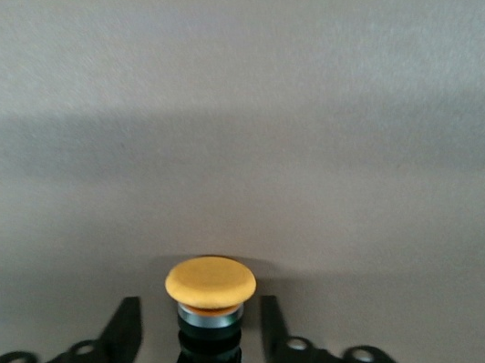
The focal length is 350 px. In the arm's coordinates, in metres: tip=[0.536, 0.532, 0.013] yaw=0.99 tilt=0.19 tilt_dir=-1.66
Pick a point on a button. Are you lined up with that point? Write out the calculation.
Button: at (211, 283)
Where the gripper would land: (200, 312)
Gap right in the image ≈ 0.009 m
Gap up in the image ≈ 0.025 m
Image right, in the arm's axes = (cos(yaw), sin(yaw)) = (cos(0.99), sin(0.99)) = (0.549, 0.836)
Image up, in the arm's axes = (-sin(yaw), cos(yaw)) = (-0.836, 0.549)
Move = gap right × image right + gap up × image up = 0.009 × (0.549, 0.836) + 0.025 × (-0.836, 0.549) = (-0.016, 0.021) m
Goal = tip + move = (0.536, 0.532) + (-0.016, 0.021) = (0.520, 0.553) m
Distance to move = √((-0.016)² + 0.021²) = 0.026 m
Lined up (within 0.02 m)? 0.026 ≥ 0.02, so no
